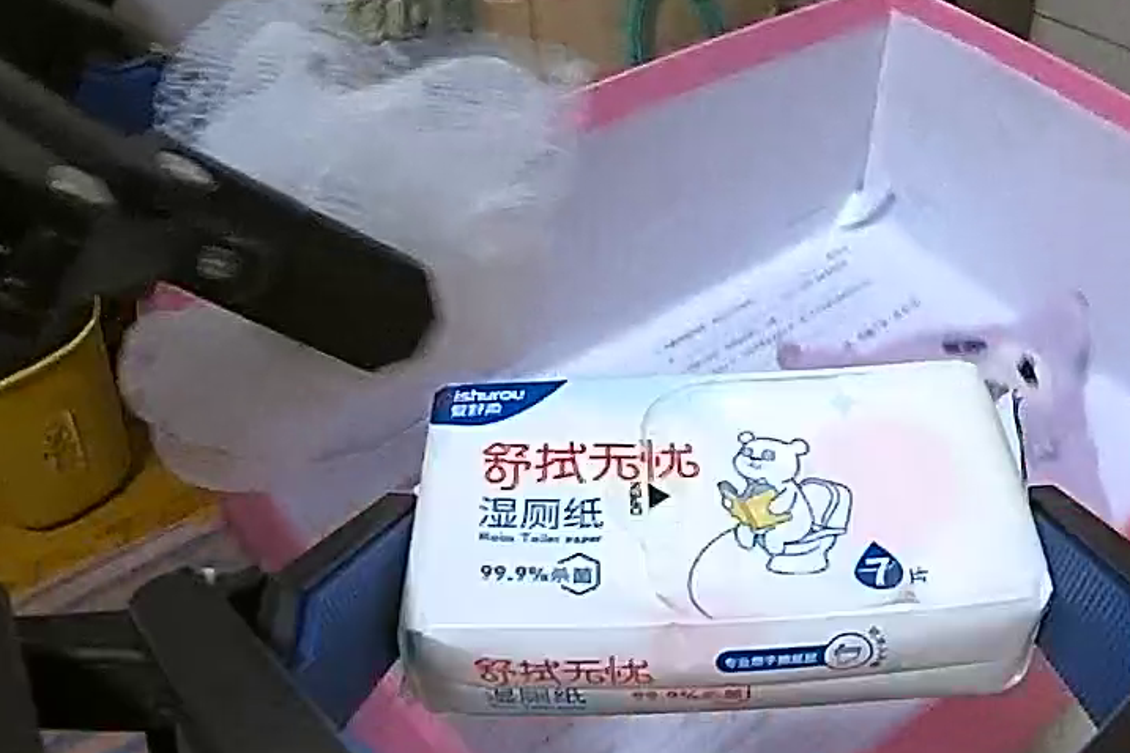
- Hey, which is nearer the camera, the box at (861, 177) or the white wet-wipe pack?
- the white wet-wipe pack
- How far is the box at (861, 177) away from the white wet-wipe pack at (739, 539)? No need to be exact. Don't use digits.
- thirty-six centimetres
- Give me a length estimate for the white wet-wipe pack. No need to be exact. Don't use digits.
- seven centimetres
